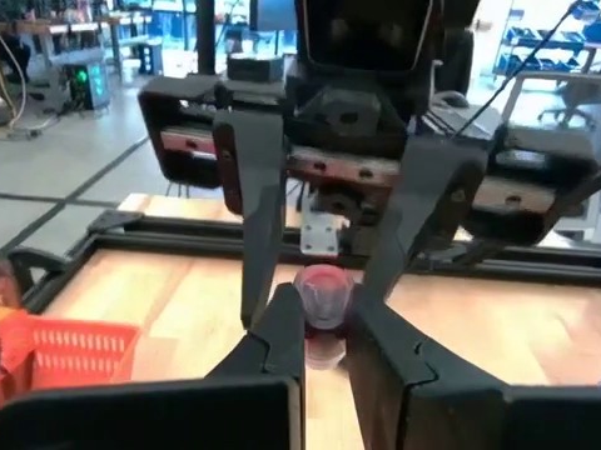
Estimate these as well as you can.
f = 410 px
Query: Distance from camera to the surface at <110, 36> minus distance to the surface at <402, 175>: what is it? (in cm)
Result: 449.8
Query: Camera-to-surface at <291, 324> range? (in cm)
Result: 8.0
Query: Quick check: how far is the surface at <256, 135> from the surface at <110, 36>? (in cm)
Result: 544.9
Query: Distance of the surface at <485, 330> from the lens? (in cm)
Result: 46.4
Query: Of the surface at <188, 200> and the surface at <256, 135>, which one is farther from the camera?
Result: surface at <188, 200>
Query: How far does the surface at <382, 261> lie from the point of view of this shot? (in cm)
Result: 13.7
